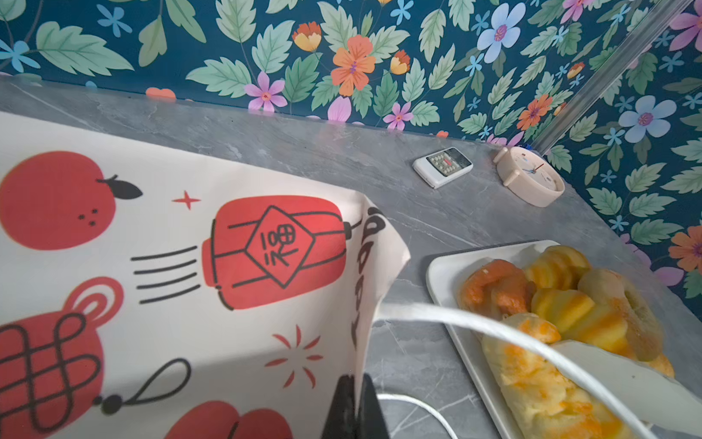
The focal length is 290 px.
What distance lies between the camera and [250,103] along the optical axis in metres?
0.431

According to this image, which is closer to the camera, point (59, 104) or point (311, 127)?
point (59, 104)

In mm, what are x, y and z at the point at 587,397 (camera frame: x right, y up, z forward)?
(181, -128, 211)

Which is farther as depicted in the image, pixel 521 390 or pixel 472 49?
pixel 472 49

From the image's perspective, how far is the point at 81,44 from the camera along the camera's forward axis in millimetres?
323

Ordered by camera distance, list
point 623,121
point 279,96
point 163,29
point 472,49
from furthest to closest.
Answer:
point 623,121 > point 472,49 > point 279,96 > point 163,29

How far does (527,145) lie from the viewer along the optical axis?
0.760 metres

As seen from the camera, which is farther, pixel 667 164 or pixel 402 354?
pixel 667 164

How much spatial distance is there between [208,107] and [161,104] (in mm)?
50

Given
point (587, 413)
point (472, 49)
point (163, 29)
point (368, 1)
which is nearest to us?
point (587, 413)

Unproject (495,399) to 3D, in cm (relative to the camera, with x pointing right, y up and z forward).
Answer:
(13.3, -15.5, 25.6)

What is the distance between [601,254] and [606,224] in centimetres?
14.1

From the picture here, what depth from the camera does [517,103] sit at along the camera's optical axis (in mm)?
636

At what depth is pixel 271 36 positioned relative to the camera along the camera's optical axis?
38.2 cm

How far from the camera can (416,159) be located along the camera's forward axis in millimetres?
483

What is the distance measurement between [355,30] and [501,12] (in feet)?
0.831

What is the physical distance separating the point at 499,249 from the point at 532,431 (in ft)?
0.721

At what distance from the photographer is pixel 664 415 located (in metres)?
0.187

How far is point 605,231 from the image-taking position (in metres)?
0.590

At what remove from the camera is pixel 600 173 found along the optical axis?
66.9cm

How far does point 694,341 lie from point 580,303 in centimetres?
41.3

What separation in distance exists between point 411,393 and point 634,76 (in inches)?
31.65

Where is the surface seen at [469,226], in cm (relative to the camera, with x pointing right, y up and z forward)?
(17.5, -1.1, 42.0)
